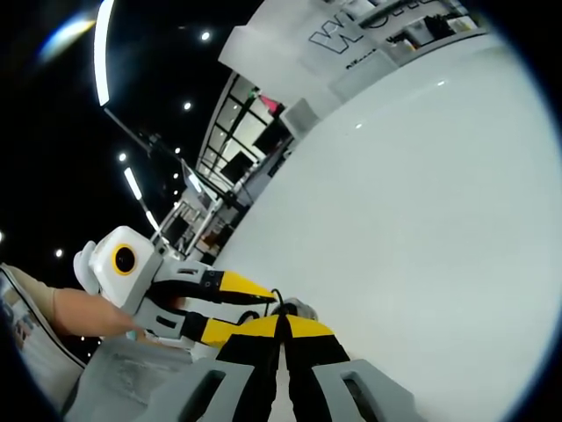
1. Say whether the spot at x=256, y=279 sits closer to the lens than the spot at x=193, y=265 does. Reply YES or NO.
NO.
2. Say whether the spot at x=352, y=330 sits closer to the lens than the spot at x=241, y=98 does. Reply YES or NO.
YES.
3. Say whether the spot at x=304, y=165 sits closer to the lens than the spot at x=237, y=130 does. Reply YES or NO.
YES.
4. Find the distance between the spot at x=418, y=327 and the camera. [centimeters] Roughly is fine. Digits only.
7
